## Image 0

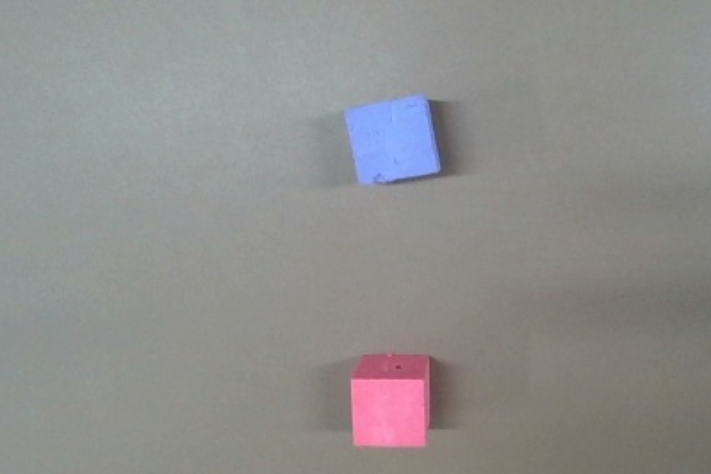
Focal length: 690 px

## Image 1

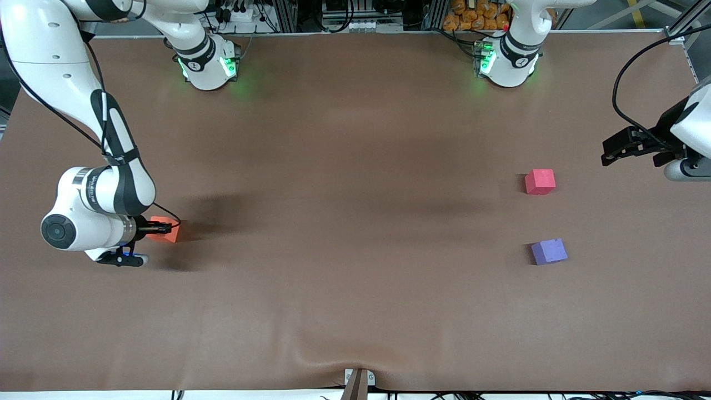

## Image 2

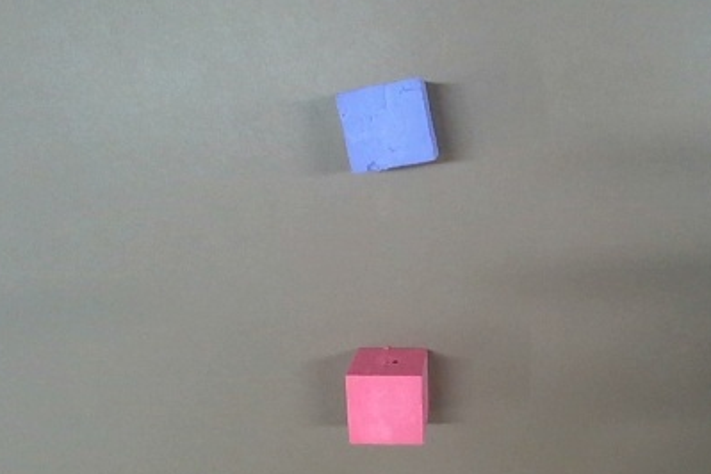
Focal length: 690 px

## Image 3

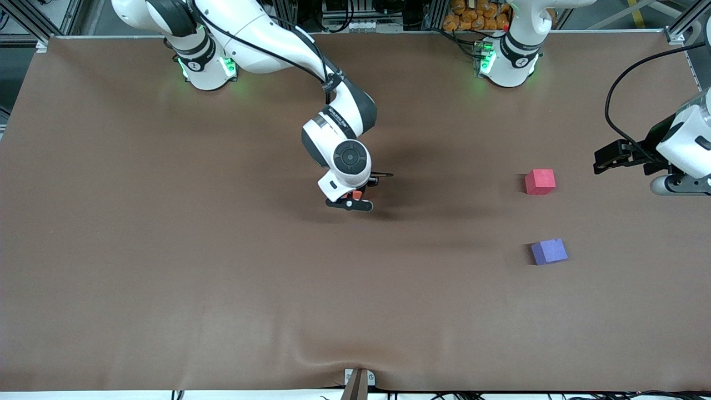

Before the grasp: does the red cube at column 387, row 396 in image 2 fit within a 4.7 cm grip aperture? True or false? False.
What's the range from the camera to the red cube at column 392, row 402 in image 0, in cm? Relative to the camera, the red cube at column 392, row 402 in image 0 sits at a depth of 56.2 cm.
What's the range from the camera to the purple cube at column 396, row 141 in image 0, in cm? The estimated depth of the purple cube at column 396, row 141 in image 0 from the camera is 52.3 cm.
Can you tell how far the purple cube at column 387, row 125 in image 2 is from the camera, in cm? The distance from the camera to the purple cube at column 387, row 125 in image 2 comes out to 49.4 cm.
